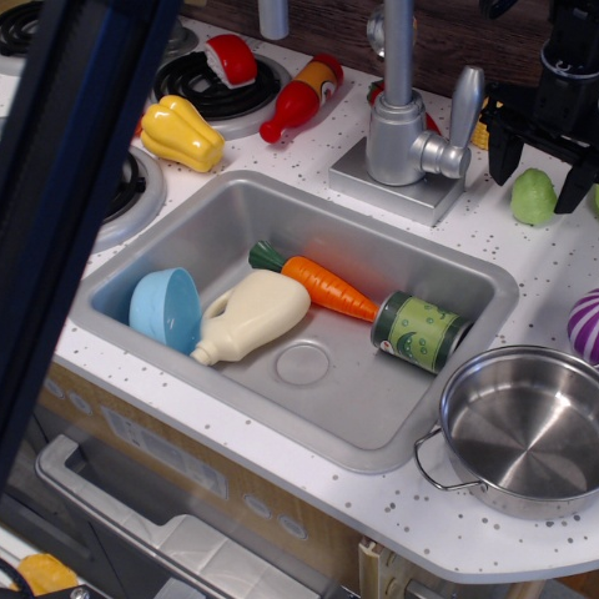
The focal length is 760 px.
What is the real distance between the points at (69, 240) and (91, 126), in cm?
2.8
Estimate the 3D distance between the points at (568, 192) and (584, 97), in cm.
6.8
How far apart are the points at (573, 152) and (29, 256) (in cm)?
39.0
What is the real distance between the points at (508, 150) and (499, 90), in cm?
4.2
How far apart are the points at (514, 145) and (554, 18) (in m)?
0.102
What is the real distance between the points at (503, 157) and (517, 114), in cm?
3.0
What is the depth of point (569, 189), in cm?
50.2
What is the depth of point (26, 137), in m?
0.168
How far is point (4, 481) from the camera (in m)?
0.195
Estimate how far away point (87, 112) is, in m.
0.167
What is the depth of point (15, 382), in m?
0.184
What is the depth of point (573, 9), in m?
0.419
